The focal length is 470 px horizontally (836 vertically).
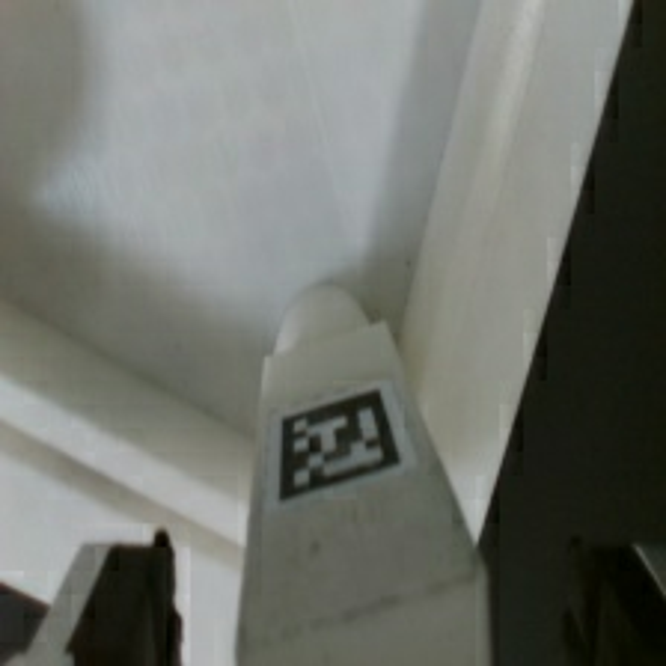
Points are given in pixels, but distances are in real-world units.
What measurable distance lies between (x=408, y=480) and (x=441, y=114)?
8.3 cm

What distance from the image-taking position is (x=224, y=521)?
4.99 inches

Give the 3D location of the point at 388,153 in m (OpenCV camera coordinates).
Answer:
(0.015, -0.029, 0.140)

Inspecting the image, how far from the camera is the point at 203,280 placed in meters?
0.14

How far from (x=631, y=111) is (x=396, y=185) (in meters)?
0.07

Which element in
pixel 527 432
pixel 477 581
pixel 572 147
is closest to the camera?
pixel 477 581

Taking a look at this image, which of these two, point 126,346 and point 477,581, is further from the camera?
point 126,346

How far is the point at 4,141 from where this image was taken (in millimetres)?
129

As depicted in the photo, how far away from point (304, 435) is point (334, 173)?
0.207ft

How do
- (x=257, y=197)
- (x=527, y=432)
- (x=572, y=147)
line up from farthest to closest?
1. (x=527, y=432)
2. (x=257, y=197)
3. (x=572, y=147)

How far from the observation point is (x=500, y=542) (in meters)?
0.17

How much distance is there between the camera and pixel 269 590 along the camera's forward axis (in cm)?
6.4

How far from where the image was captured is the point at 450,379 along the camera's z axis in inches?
4.90

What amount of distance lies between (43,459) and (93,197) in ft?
0.14

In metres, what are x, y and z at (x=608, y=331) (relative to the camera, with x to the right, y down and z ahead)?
(0.090, 0.001, 0.157)

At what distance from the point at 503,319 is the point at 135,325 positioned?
0.10 metres

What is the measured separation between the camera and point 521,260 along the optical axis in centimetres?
12.1

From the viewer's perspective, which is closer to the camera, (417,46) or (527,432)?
(417,46)

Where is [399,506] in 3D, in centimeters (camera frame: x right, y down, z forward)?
(0.9, 1.5, 7.1)

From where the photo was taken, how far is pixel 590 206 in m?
0.15

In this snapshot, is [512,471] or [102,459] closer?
[102,459]

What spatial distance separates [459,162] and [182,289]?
8.2 centimetres

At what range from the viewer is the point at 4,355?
0.12 metres
